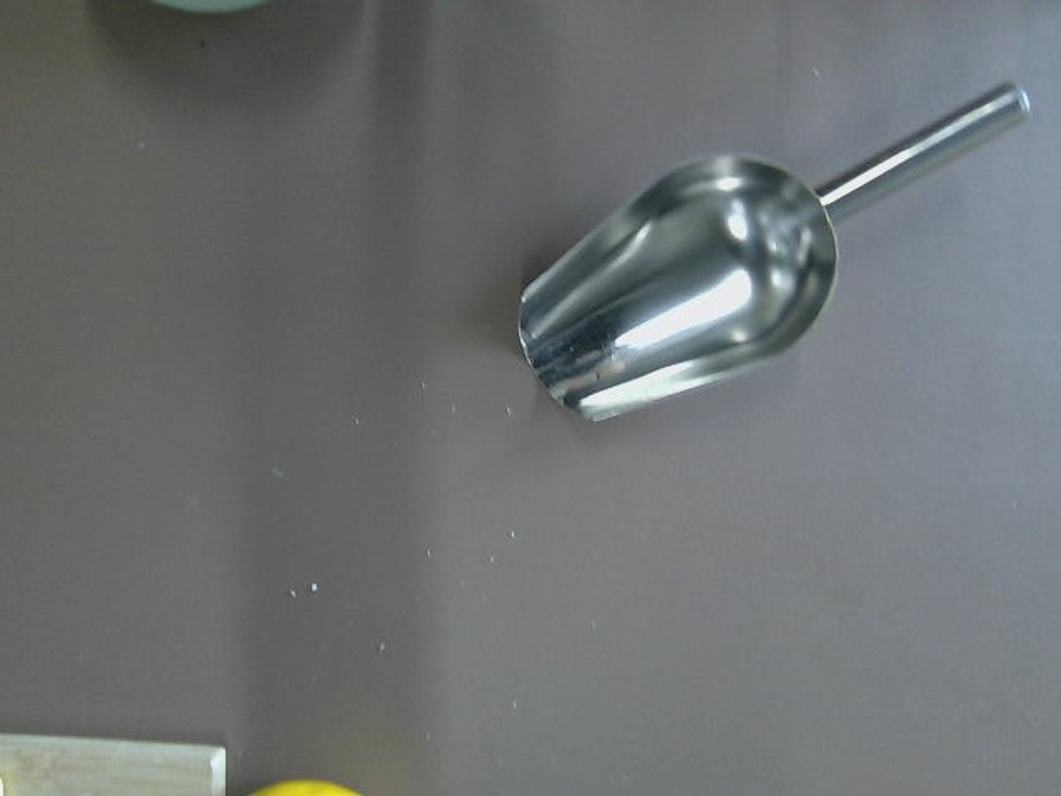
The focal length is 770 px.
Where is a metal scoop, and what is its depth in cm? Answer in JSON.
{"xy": [717, 239], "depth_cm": 34.0}
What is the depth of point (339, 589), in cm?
38.7
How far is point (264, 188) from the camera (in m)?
0.37
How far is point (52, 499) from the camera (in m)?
0.38
